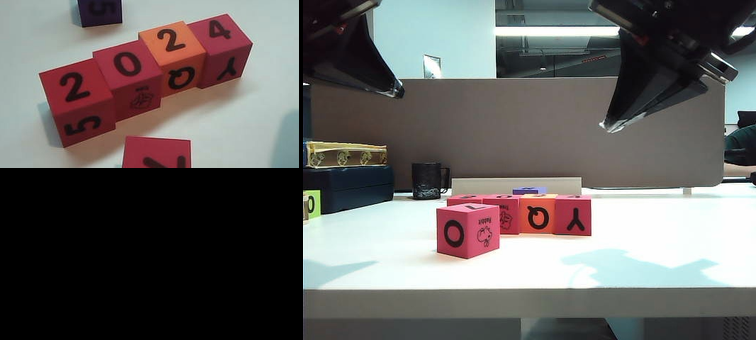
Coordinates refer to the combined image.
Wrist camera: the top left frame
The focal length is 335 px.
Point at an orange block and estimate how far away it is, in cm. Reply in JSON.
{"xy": [172, 55], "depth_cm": 31.4}
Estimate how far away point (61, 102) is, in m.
0.27
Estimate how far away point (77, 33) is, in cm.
40.3
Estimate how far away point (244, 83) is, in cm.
36.3
